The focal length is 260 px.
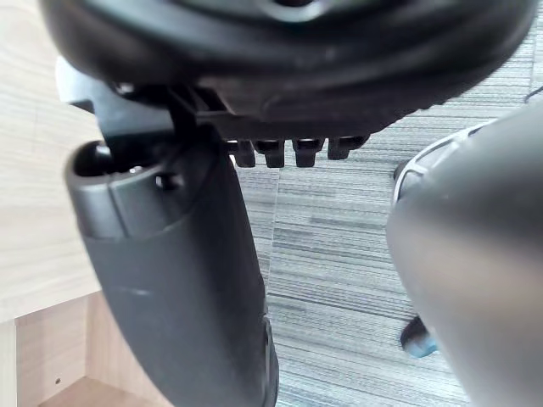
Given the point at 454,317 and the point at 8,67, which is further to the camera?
the point at 8,67

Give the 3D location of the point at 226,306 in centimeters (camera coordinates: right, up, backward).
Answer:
(-1.2, -2.5, -6.3)

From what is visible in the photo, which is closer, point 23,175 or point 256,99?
point 256,99

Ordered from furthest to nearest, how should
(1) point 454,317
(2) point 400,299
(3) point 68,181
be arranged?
1. (2) point 400,299
2. (1) point 454,317
3. (3) point 68,181

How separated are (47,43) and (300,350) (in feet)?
2.27

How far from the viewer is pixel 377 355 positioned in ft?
1.90

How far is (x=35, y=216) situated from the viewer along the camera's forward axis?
0.24m

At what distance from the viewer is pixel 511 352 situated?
11.1cm

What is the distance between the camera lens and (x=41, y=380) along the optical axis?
0.58 m

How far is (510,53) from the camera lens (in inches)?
1.89

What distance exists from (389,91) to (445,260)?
0.14 metres

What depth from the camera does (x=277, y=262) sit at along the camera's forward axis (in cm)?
63.0

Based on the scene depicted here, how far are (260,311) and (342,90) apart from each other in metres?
0.07

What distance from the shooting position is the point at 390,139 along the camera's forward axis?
1.827 ft

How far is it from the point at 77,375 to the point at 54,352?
10.6cm

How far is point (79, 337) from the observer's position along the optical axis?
0.66m

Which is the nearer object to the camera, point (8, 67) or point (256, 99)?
point (256, 99)

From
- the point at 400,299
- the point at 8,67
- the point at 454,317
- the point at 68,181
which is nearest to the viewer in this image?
the point at 68,181

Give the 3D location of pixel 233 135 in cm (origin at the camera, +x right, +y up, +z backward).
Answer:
(-1.2, 2.0, -7.2)

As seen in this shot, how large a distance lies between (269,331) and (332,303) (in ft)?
1.81

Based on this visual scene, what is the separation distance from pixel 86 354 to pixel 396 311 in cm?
77.1

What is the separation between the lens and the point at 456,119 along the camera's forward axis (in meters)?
0.52

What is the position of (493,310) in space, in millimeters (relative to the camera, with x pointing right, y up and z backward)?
(103, -49, -120)
